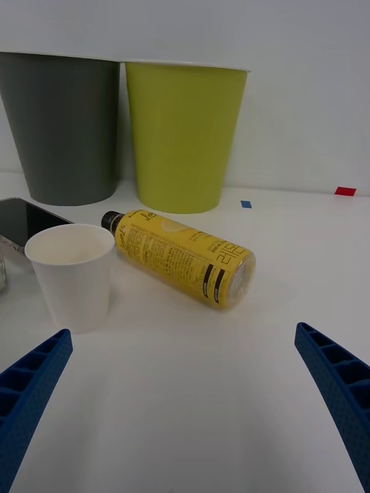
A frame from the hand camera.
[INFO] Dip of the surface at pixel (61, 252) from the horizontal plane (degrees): 77
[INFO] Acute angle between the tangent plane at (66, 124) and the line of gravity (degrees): 9
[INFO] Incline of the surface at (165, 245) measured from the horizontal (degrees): 54
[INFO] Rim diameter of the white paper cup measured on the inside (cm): 6.7
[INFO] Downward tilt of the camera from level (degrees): 30
